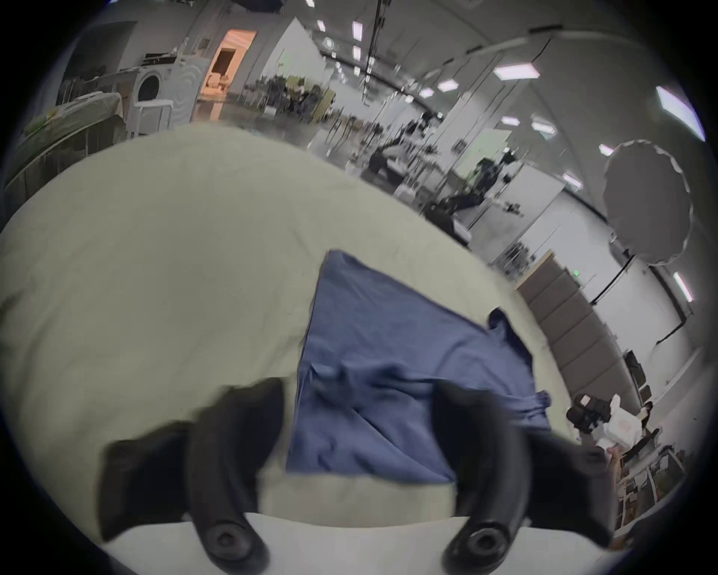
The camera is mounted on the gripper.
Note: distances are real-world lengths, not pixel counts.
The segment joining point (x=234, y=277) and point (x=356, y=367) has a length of 7 in.
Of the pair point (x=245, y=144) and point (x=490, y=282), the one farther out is point (x=490, y=282).
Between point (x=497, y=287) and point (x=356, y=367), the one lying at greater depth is point (x=497, y=287).
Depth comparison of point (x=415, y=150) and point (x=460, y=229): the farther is point (x=415, y=150).
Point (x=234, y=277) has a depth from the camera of 9 in.
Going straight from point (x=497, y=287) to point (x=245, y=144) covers 47 in.
